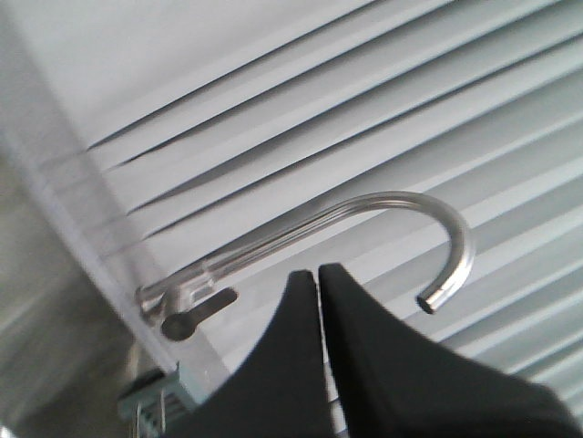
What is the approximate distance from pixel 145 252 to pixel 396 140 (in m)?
0.40

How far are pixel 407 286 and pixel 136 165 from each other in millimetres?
465

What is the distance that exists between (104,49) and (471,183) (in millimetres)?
577

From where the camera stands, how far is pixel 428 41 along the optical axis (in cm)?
63.5

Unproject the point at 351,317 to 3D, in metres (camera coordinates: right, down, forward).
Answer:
(0.013, 0.022, 0.084)

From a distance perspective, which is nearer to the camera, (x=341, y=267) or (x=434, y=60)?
(x=341, y=267)

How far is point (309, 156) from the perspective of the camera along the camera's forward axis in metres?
0.66

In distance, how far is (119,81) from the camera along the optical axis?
592mm

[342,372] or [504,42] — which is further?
[504,42]

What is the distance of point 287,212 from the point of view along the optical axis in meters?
0.68

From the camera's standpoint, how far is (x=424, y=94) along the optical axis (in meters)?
0.65

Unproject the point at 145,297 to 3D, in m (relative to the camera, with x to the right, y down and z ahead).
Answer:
(-0.169, 0.120, 0.556)

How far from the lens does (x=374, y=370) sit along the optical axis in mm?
66

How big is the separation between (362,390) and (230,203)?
0.60 m

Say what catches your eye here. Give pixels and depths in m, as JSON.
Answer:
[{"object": "curved spout", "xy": [366, 203], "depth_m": 0.533}]

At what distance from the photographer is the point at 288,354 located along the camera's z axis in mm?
75

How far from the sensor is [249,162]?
64.6 centimetres

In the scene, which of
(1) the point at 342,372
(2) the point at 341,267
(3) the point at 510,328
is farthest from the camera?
(3) the point at 510,328
